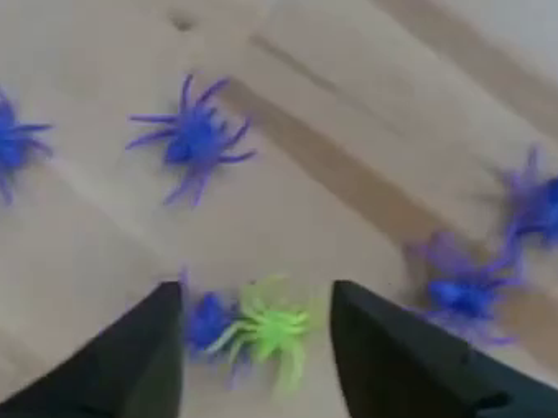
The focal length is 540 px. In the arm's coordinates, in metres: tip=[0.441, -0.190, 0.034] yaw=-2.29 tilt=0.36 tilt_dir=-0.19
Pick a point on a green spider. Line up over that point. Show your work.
Green spider: at (272, 326)
Spot straight below the gripper: (278, 274)
Gap right in the picture ≈ -0.002 m
Gap up in the picture ≈ -0.013 m
Picture right, in the arm's axes = (cos(yaw), sin(yaw)) = (cos(-2.29), sin(-2.29)) = (-0.659, -0.752)
Picture up, in the arm's axes = (-sin(yaw), cos(yaw)) = (0.752, -0.659)
Move = gap right × picture right + gap up × picture up = -0.002 × (-0.659, -0.752) + (-0.013) × (0.752, -0.659) = (-0.008, 0.010) m
New position = tip + move = (0.441, -0.190) + (-0.008, 0.010) = (0.433, -0.180) m
Distance to move = √((-0.008)² + 0.010²) = 0.013 m
Lined up before moving (within 0.02 m)? 0.013 < 0.02, so yes
